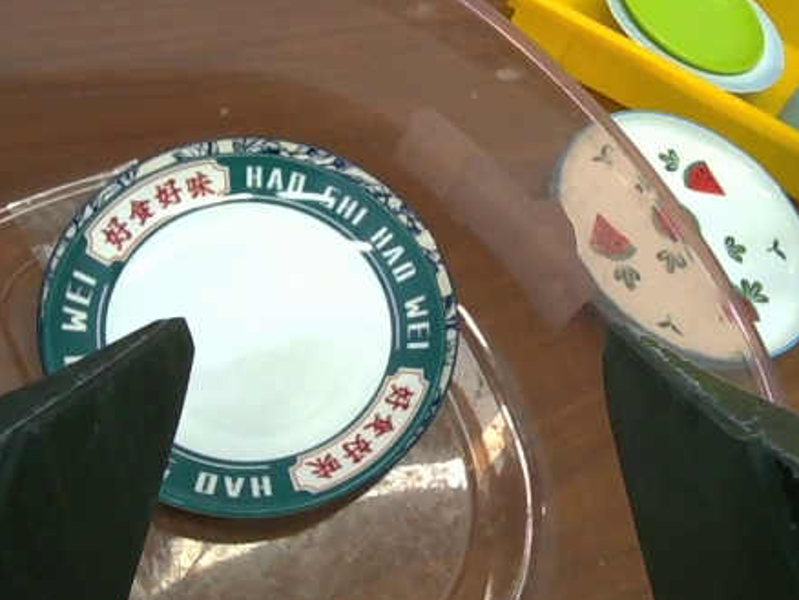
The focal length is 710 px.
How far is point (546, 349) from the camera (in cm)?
44.7
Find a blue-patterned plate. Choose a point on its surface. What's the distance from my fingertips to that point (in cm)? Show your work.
Where the fingertips would meet: pixel (393, 339), depth ≈ 14.8 cm
Blue-patterned plate: pixel (305, 279), depth ≈ 40.7 cm
Forward = object depth − fingertip depth = 40.7 − 14.8 = 25.9 cm
Right of the fingertips ≈ -6.5 cm
Down from the fingertips ≈ 0.9 cm
Straight-line distance = √(forward² + right² + down²) = √(25.9² + (-6.5)² + 0.9²) = 26.7 cm
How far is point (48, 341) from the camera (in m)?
0.327
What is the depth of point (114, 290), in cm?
36.1
